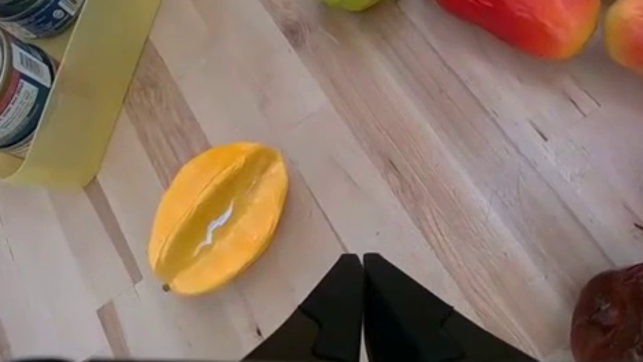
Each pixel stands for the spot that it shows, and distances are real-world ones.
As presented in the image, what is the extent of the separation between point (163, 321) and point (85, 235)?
0.093m

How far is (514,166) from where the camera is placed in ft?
0.889

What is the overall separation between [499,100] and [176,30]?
24.6 cm

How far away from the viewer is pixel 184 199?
0.252 m

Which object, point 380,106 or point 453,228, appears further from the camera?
point 380,106

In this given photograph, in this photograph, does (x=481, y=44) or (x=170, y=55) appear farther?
(x=170, y=55)

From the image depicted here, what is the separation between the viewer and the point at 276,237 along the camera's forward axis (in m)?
0.295

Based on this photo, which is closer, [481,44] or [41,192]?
[481,44]

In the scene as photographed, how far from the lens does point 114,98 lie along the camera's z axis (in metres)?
0.335

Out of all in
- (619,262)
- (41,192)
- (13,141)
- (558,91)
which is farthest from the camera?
(41,192)

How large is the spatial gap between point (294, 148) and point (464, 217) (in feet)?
0.392

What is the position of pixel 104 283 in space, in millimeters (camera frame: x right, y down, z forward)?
(-156, 74, 316)

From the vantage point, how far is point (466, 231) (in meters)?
0.269

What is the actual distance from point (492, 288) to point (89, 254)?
27.9 centimetres

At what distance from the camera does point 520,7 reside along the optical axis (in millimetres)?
247

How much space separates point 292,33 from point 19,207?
0.833 ft

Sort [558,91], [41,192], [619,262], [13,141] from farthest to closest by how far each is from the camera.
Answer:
[41,192], [13,141], [558,91], [619,262]

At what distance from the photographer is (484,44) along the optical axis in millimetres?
292

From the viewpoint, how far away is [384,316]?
0.080 metres

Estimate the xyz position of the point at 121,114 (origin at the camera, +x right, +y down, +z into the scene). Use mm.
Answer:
(-156, -51, 345)

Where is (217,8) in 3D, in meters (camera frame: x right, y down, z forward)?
(-0.081, -0.133, 0.347)

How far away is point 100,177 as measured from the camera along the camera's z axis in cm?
33.7

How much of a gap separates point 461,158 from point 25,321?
1.094 feet
